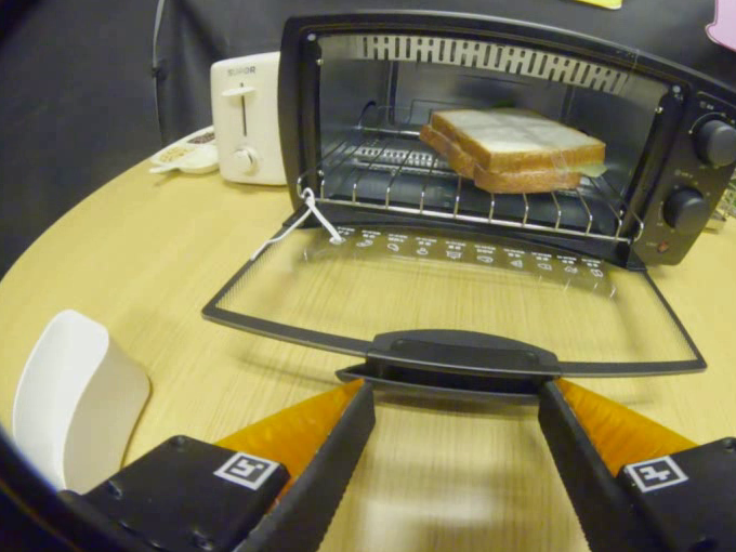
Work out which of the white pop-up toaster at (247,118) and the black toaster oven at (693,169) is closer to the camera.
black toaster oven
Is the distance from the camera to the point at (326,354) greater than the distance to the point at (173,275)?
no
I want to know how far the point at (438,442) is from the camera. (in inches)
5.9
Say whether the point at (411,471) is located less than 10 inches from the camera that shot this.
yes
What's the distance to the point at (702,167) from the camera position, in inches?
6.0
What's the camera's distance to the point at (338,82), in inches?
9.2
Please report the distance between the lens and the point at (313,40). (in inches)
7.1
